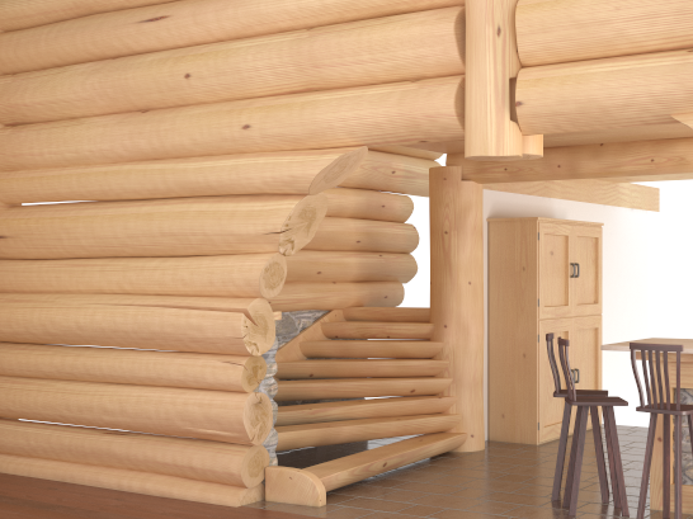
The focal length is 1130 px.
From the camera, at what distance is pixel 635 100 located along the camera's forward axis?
23.0 feet

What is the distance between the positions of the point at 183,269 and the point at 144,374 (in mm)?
949

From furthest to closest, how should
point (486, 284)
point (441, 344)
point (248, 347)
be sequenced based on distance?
point (486, 284) → point (441, 344) → point (248, 347)

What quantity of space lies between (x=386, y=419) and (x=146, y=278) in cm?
281

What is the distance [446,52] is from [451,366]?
4.44m

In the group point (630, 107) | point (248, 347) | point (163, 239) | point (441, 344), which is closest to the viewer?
point (630, 107)

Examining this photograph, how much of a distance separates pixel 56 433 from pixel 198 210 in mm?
2551

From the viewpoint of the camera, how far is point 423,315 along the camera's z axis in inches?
463

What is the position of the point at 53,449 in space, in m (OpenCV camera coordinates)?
(-2.60, 1.69, 9.95)

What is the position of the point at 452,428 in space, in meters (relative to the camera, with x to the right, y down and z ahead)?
(1.07, 1.71, 11.37)

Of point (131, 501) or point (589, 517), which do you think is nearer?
point (589, 517)

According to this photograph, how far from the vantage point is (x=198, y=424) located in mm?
8952

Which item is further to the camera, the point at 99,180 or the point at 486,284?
the point at 486,284

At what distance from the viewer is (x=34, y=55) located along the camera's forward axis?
10218 millimetres

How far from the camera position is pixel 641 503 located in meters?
7.98

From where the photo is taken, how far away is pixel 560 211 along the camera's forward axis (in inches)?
544

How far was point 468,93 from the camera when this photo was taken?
7.56 metres

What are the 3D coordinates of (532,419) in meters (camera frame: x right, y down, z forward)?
(1.97, 1.69, 11.88)

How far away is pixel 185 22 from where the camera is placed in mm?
9164

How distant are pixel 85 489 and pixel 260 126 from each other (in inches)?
135

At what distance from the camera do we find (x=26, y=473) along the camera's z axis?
33.0 ft

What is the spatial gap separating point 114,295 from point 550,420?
509cm

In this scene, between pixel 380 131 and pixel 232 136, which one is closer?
pixel 380 131
